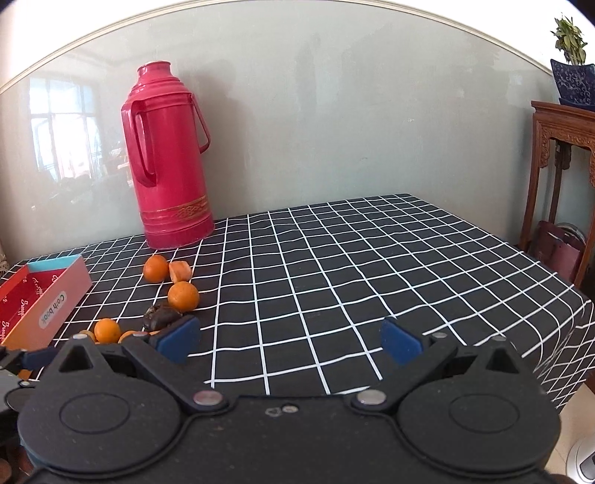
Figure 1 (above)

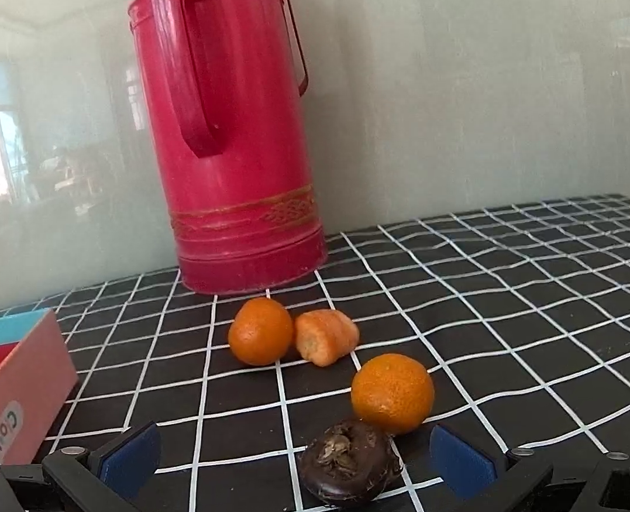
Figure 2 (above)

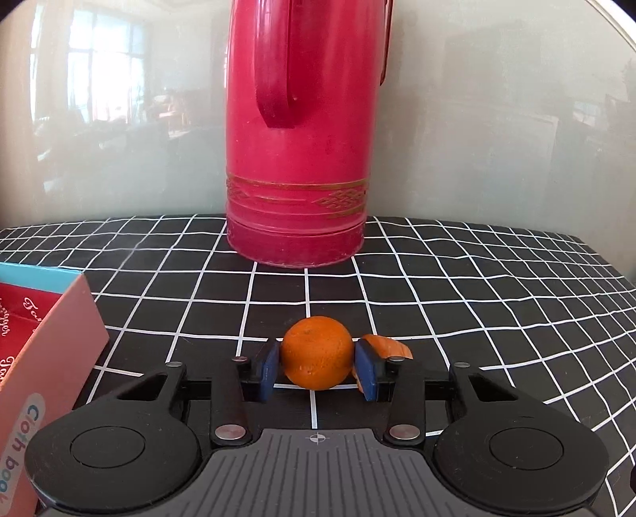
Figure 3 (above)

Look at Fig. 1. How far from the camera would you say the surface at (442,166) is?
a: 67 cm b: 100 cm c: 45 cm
a: 67 cm

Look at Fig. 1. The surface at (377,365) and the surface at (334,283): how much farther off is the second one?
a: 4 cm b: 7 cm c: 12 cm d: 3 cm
c: 12 cm

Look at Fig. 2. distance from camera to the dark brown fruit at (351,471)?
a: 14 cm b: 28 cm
a: 14 cm

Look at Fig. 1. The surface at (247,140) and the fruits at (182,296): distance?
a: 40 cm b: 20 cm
a: 40 cm

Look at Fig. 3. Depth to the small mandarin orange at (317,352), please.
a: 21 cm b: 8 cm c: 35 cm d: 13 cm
d: 13 cm

